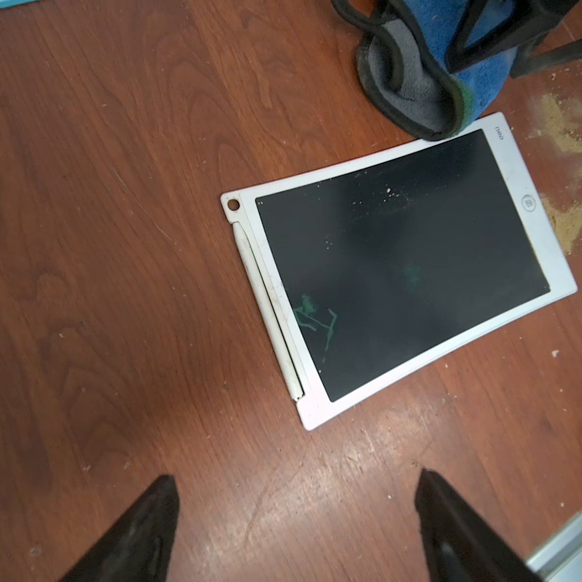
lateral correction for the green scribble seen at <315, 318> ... Right.
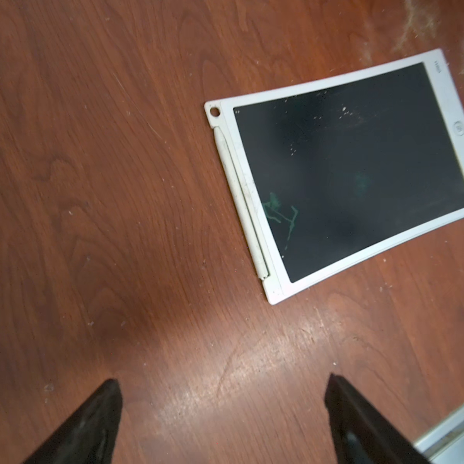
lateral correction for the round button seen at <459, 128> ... Right.
